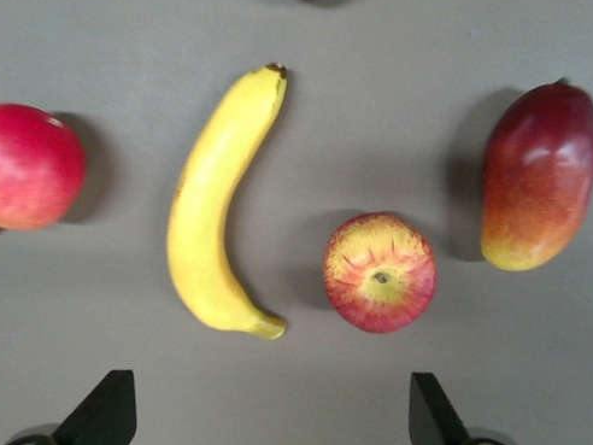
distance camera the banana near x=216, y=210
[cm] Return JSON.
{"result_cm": 30.5}

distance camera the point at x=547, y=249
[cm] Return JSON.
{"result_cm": 29.0}

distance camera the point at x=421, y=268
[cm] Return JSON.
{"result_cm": 28.1}

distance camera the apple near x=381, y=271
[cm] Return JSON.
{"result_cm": 28.6}

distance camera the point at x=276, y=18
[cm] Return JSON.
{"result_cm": 31.6}

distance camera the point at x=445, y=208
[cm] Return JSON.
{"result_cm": 33.6}

